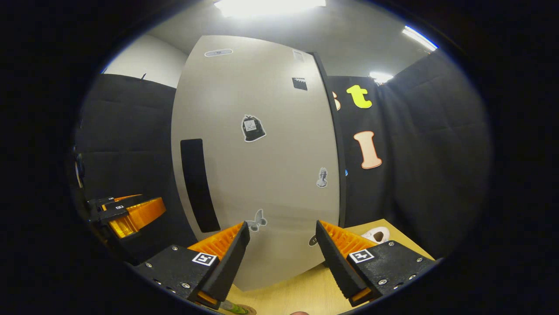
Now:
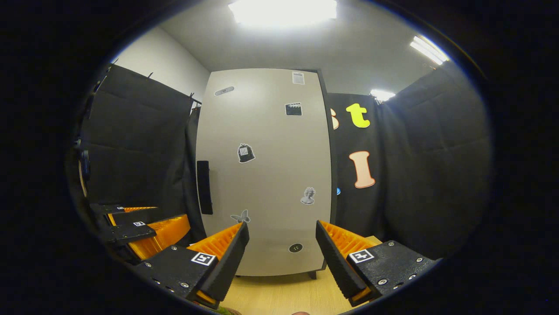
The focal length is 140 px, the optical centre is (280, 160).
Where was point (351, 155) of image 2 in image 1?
[355, 136]
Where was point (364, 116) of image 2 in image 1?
[365, 97]
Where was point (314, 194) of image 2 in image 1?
[326, 176]
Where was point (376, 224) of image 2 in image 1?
[386, 206]
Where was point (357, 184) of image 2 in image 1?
[364, 165]
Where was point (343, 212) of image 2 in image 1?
[352, 195]
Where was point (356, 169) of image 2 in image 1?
[362, 150]
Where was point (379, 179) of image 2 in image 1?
[386, 159]
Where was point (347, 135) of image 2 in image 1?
[350, 116]
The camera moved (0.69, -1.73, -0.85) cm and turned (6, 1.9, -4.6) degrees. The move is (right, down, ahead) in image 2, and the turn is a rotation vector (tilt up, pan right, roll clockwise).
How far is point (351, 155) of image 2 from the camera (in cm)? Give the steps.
Match in image 1: (355, 136)
Lens distortion: too large to triangulate
Depth: about 89.5 cm
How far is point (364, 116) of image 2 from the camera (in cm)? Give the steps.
Match in image 1: (365, 97)
Lens distortion: too large to triangulate
Depth: about 96.1 cm
